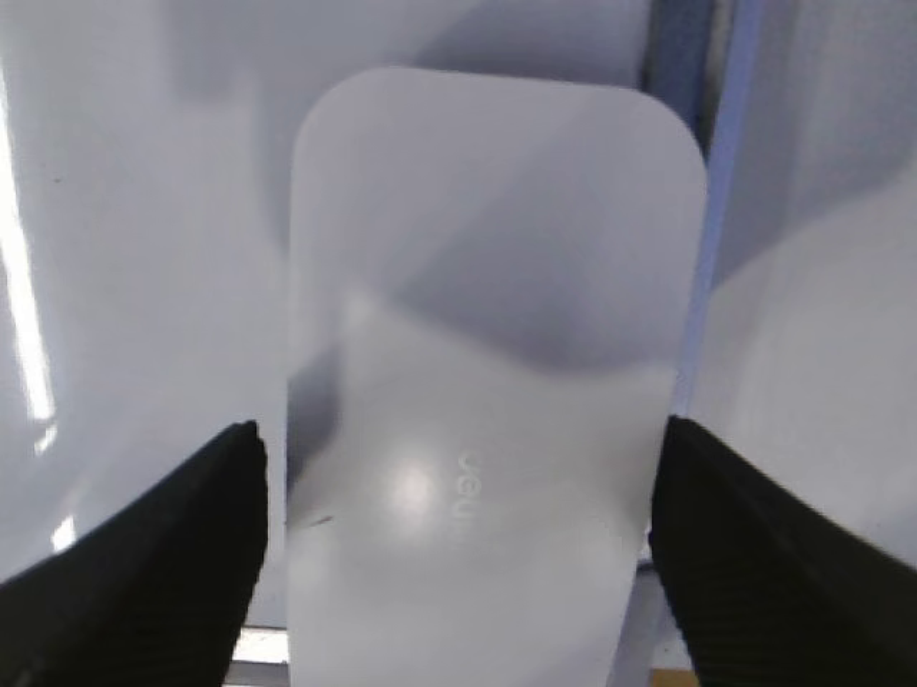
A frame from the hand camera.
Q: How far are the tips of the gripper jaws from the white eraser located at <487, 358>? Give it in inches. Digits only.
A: 0.8
